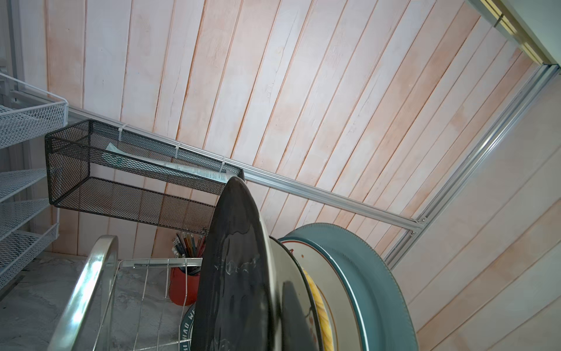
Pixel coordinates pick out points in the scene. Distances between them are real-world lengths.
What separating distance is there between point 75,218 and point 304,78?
0.692 m

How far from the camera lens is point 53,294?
45.7 centimetres

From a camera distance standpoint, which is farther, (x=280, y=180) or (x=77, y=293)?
(x=280, y=180)

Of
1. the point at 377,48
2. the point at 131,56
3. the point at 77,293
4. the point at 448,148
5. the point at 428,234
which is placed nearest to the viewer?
the point at 77,293

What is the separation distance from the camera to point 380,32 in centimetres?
48.2

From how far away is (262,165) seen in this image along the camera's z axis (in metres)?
0.575

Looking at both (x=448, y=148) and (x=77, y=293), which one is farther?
(x=448, y=148)

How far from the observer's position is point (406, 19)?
47.9 centimetres

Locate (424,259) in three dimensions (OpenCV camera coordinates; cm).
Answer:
(57.9, 28.0, 75.5)

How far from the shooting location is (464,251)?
65.7cm

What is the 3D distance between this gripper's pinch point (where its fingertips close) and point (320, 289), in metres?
0.145

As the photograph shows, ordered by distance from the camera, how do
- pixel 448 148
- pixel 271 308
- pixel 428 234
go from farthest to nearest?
pixel 428 234 → pixel 448 148 → pixel 271 308

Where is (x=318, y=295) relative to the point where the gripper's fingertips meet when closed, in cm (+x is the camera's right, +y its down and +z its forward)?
(4.5, 5.6, 10.3)

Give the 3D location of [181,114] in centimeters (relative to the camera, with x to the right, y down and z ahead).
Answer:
(-22.3, -14.9, 47.1)

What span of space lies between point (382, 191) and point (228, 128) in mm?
567

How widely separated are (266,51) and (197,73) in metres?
0.166

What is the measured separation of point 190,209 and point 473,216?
0.921 m

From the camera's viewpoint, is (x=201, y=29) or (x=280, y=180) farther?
(x=280, y=180)

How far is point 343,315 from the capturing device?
0.185m

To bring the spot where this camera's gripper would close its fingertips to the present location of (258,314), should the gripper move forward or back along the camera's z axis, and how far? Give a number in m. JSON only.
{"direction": "back", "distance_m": 0.022}

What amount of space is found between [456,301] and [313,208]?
0.544 meters

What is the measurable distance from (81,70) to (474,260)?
3.781 feet

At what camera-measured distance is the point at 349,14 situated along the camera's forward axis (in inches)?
17.84

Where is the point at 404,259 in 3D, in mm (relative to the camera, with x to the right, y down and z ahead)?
(544, 305, 821)

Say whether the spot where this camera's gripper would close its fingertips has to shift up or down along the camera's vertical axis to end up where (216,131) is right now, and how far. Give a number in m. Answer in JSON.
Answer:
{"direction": "up", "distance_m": 0.171}

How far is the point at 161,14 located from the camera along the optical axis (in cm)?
38.8

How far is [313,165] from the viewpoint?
0.608 m
